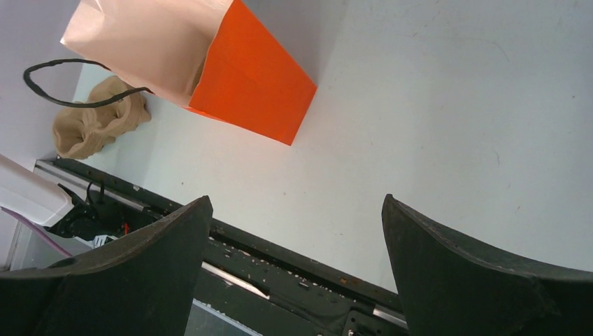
The nearer to the camera, of the spot at (x=344, y=180) and the pulp cup carrier @ (x=98, y=115), is the spot at (x=344, y=180).
The direct distance between the spot at (x=194, y=162) and the pulp cup carrier @ (x=98, y=115) works out to 21.6 cm.
The distance from the camera to the spot at (x=370, y=120) is 48.9 cm.
The distance separating the spot at (x=63, y=66) and the spot at (x=218, y=266) is roughly 63.9 cm.
From the lens, the spot at (x=5, y=173) is about 41.6 cm away.
Judging by eye, the spot at (x=218, y=266) is 55.6 cm from the camera.
The camera sees the spot at (x=275, y=236) at a depth of 52.7 cm.
